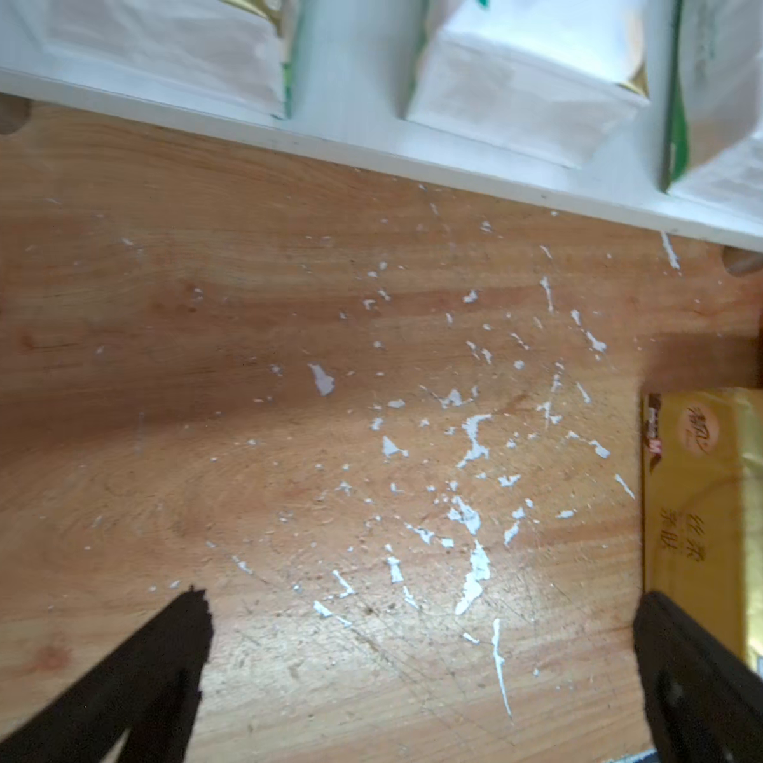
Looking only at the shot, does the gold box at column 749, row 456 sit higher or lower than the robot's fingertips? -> Higher.
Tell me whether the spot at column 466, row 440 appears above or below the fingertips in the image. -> Above.
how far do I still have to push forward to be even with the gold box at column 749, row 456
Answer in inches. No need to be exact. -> 4 inches.
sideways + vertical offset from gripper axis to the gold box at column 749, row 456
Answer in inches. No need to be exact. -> Right: 7 inches; down: 2 inches.
